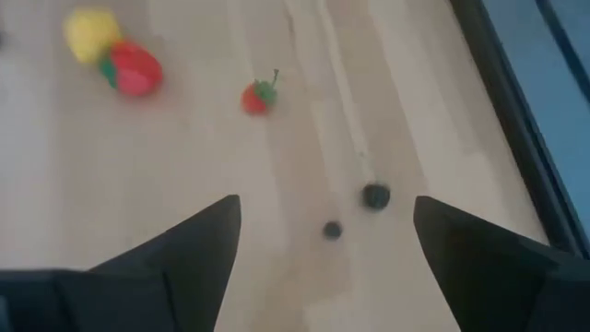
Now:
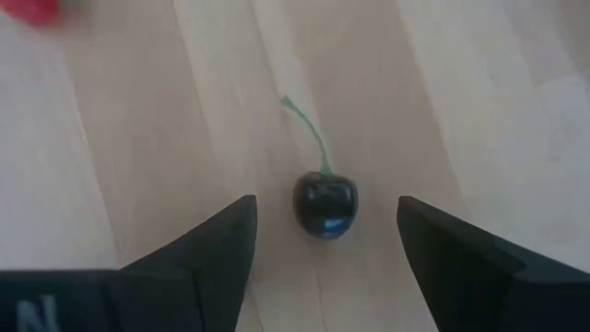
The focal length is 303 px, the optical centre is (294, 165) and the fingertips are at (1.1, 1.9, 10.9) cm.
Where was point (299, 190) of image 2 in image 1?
[364, 192]
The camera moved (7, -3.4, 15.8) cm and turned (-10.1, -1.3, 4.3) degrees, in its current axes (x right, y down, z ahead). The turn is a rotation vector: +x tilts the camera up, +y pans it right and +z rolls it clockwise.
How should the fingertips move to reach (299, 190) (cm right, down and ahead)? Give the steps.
Same point in image 1: (364, 192)
Lens distortion: small
Corrected for the turn = (364, 192) rotated by (10.1, 1.3, -4.3) degrees = (371, 133)
Shift in x = 371 - 299 = 72 px
Pixels from centre = 371 - 294 = 77 px
Depth = (focal length × move right - pixels from centre × move ahead) / shift = (303 × 7 - 77 × 15.8) / 72 = (2121 - 1216.6) / 72 = 904.4 / 72 = 12.6 cm
Right of the camera = (x - centre x) × depth / focal length = (299 - 294) × 12.6 / 303 = 0.2 cm
Down from the camera = (y - centre y) × depth / focal length = (190 - 165) × 12.6 / 303 = 1.0 cm
From the fingertips = (right, down, depth) - fingertips = (0.2, 1.0, 12.6) - (1.1, 1.9, 10.9) = (-0.9, -0.9, 1.7) cm
Would closing now pinch that exact spot? no
